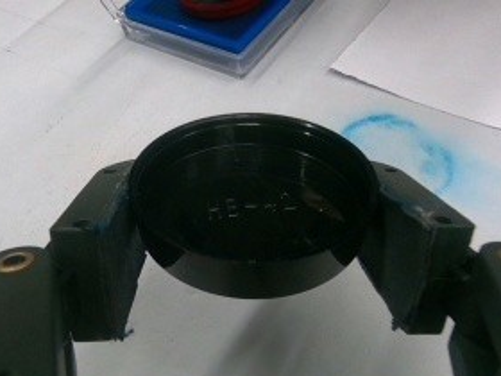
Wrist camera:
**Question:** How wide do my fingers need to spread to hold the round black cap (millimetres)? Spell it out.
**Answer:** Fifty-six millimetres.

**Question:** What's the camera's distance to the round black cap (millimetres)? Spell it out.
**Answer:** One hundred three millimetres.

